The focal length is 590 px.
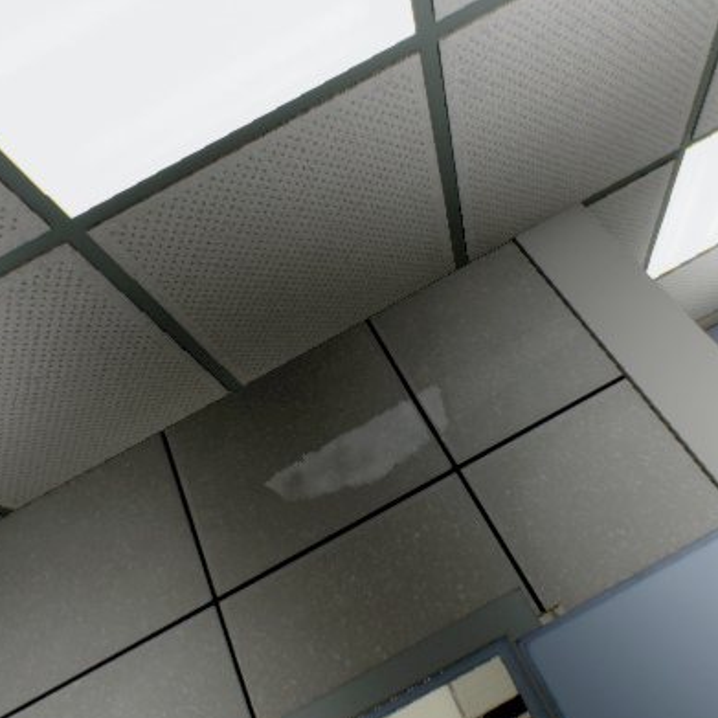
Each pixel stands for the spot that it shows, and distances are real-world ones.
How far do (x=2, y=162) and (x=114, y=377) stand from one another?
2.70 feet

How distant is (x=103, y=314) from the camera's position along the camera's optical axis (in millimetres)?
1712

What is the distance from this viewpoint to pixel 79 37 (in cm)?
114

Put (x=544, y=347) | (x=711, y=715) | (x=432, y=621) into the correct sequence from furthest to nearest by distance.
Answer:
1. (x=544, y=347)
2. (x=432, y=621)
3. (x=711, y=715)

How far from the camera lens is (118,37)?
117 cm

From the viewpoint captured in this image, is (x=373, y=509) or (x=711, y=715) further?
(x=373, y=509)

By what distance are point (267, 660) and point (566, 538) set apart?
1009 mm

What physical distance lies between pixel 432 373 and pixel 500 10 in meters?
1.15

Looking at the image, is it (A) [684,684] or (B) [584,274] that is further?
(B) [584,274]

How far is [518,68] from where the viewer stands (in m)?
1.65

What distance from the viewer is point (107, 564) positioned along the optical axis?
2.13 metres

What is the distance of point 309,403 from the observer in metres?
2.22

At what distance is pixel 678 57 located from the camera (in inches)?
74.6

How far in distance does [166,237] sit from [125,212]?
0.14 metres

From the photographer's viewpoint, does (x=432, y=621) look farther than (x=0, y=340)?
Yes

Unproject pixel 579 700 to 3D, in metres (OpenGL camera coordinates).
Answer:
(0.57, -0.89, -1.51)

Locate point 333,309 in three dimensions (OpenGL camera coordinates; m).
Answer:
(-0.09, 0.18, -2.16)

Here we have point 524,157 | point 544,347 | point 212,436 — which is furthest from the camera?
point 212,436

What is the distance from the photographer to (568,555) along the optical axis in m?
1.77

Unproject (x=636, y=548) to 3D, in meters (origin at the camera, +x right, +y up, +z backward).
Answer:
(0.83, -0.57, -1.73)

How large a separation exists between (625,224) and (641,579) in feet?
5.30

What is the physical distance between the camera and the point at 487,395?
206cm

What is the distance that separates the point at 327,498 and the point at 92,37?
147 centimetres
